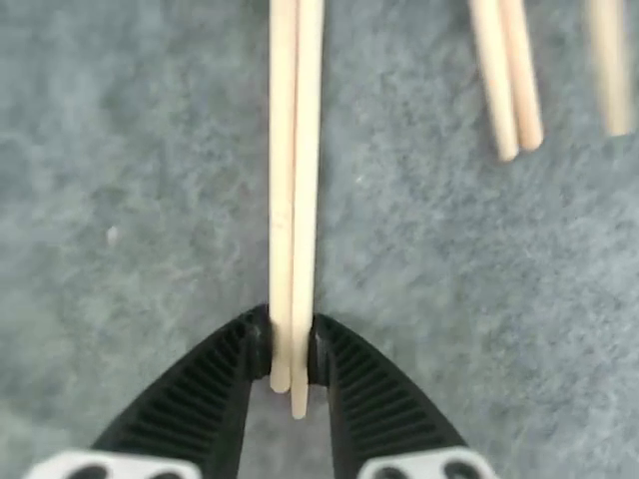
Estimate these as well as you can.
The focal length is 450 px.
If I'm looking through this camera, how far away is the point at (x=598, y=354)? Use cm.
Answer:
15.5
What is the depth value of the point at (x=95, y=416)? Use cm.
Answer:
13.2
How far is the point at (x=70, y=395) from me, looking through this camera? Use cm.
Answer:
12.7
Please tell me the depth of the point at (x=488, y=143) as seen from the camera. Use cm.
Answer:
12.2
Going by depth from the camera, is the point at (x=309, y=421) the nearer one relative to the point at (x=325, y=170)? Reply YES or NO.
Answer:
NO
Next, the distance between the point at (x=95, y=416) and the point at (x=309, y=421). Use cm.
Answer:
6.3
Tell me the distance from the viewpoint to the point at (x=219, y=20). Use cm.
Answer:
10.1
